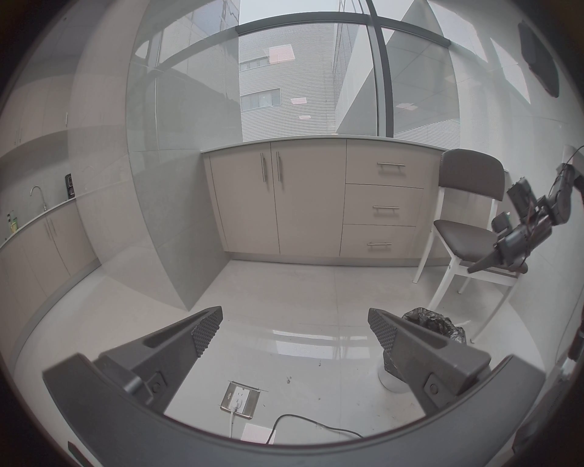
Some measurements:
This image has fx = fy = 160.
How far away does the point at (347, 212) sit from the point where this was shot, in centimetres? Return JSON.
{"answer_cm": 81.8}
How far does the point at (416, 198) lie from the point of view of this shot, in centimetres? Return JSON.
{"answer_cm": 71.0}
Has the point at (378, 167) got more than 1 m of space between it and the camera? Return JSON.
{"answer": false}
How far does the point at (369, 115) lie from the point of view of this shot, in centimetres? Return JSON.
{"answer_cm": 96.6}
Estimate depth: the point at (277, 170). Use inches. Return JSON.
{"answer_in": 30.7}
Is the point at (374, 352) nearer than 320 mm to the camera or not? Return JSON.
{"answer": false}
